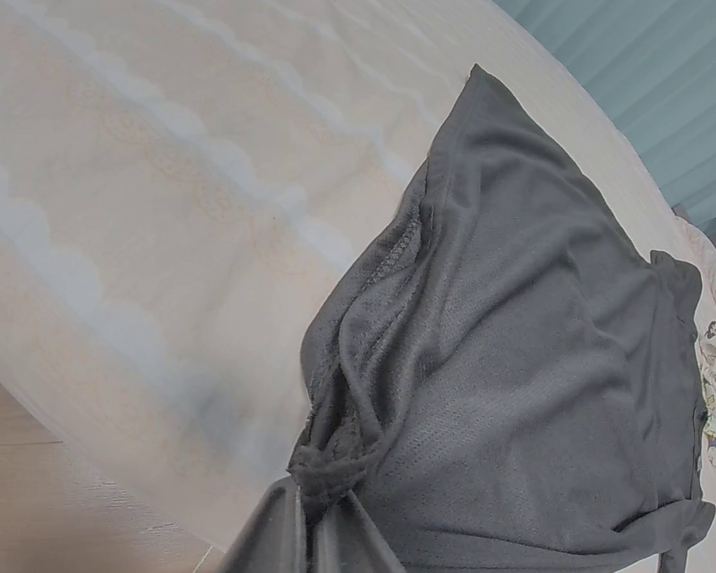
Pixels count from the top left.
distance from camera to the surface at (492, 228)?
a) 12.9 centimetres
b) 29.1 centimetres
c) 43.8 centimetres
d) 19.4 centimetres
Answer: d)
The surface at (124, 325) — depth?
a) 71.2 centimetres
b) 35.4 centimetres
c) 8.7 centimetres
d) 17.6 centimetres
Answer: c)
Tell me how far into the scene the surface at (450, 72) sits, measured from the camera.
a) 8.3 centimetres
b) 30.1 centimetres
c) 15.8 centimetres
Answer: b)
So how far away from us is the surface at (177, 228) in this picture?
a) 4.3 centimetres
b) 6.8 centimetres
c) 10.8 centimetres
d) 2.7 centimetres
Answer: c)
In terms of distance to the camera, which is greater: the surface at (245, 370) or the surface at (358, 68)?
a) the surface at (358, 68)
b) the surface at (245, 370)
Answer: a)
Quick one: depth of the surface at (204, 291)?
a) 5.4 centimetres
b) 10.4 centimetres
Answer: b)
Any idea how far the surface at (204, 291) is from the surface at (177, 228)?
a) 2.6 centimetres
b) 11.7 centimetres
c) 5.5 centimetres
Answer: a)
